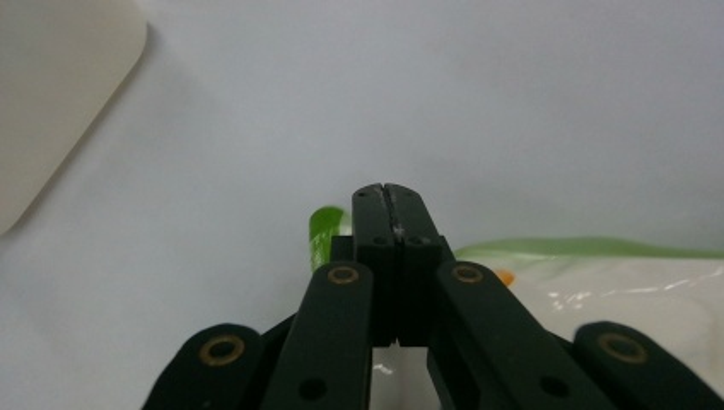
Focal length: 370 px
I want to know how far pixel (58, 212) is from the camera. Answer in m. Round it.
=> 0.17 metres
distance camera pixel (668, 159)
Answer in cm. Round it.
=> 12 centimetres
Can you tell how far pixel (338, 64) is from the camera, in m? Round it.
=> 0.15 metres
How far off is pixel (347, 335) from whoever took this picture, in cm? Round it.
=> 6 centimetres
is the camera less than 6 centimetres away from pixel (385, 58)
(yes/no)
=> no
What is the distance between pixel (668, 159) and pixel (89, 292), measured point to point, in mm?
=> 218 millimetres
